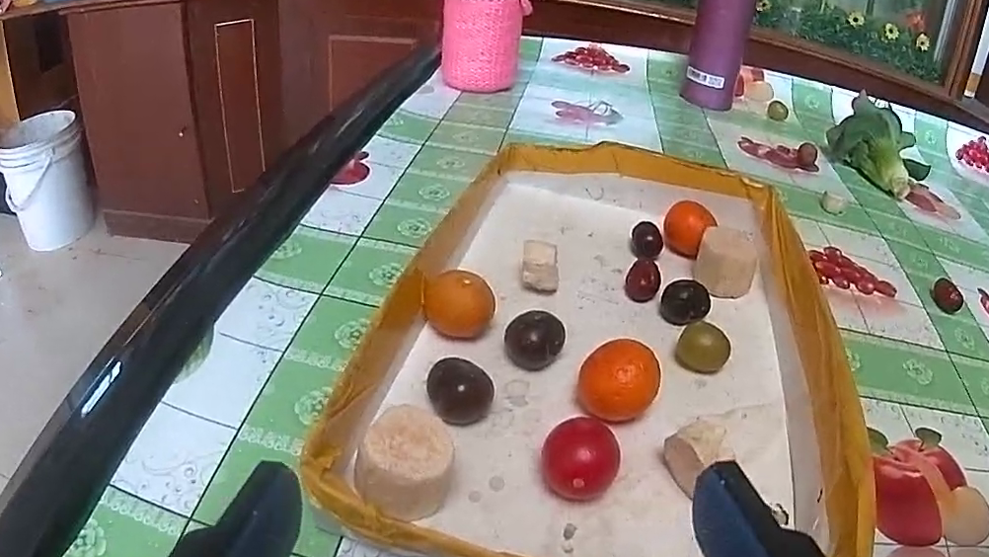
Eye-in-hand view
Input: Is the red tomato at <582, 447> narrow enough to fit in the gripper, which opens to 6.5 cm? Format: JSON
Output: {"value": true}
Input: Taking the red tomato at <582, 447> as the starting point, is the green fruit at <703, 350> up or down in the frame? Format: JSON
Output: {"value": "up"}
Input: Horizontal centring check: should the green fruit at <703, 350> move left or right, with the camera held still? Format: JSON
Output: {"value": "left"}
